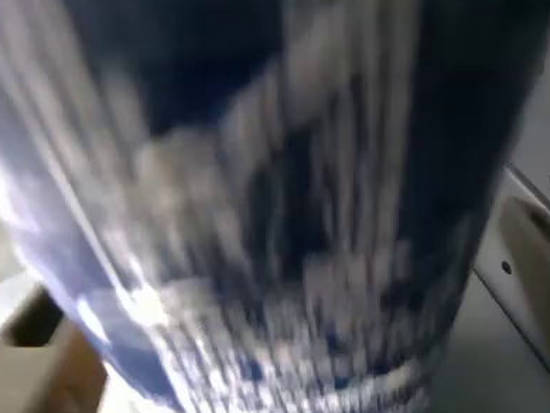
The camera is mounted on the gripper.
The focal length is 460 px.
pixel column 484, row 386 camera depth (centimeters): 17.7
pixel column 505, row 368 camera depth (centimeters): 18.0
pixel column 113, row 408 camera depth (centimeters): 18.2
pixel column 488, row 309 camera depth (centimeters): 19.4
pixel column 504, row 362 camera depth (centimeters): 18.1
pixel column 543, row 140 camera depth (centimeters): 13.8
